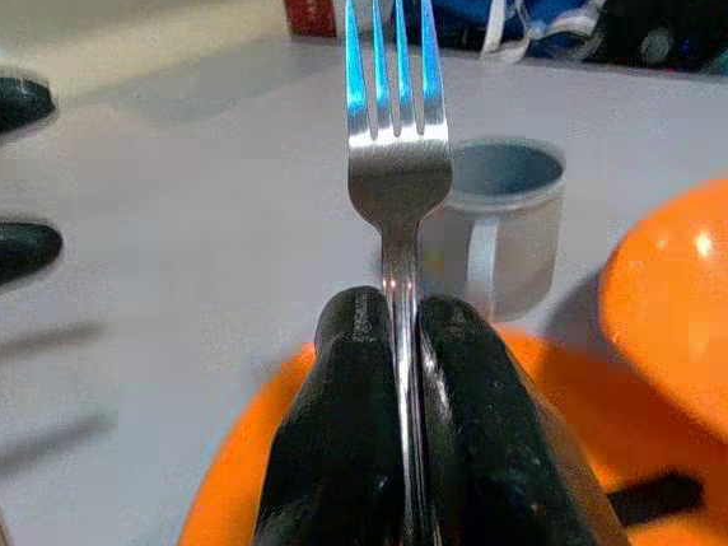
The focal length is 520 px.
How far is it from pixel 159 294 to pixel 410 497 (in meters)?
0.31

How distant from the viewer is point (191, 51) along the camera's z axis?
0.92 metres

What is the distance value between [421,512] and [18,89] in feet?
0.61

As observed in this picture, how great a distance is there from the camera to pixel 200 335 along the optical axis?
0.30 meters

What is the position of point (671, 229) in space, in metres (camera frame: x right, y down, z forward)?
(0.143, -0.020, 0.240)

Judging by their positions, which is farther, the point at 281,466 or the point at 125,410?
the point at 125,410

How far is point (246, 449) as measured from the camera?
22.0cm

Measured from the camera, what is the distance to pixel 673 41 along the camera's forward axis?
2.626 feet

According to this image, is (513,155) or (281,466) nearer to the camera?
(281,466)

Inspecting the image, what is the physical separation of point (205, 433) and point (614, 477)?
0.18 m

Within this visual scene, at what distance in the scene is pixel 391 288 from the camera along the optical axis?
0.10 metres

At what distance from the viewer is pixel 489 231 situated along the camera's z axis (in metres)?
0.23

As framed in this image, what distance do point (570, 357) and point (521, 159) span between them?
0.11 metres

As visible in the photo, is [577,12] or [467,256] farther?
[577,12]

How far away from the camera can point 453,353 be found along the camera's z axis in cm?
7.2

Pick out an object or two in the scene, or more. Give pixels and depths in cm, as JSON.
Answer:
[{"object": "fork", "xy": [396, 130], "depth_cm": 11.7}]

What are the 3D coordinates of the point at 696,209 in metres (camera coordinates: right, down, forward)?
(0.160, -0.031, 0.247)

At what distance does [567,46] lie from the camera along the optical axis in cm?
74.3
